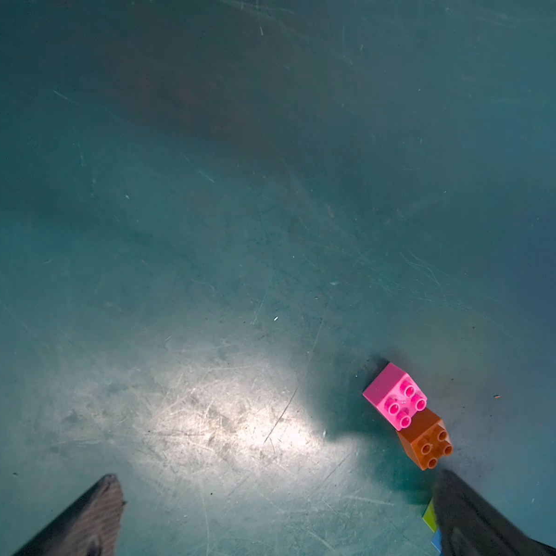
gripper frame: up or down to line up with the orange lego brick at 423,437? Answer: down
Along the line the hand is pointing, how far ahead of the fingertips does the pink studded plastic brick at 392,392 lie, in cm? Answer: 10 cm
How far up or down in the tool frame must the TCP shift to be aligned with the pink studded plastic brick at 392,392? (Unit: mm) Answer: down 72 mm
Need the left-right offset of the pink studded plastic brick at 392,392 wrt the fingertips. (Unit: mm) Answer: right 79 mm
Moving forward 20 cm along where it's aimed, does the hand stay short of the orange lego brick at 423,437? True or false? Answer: false
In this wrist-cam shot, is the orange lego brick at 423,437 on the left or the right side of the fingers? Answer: right
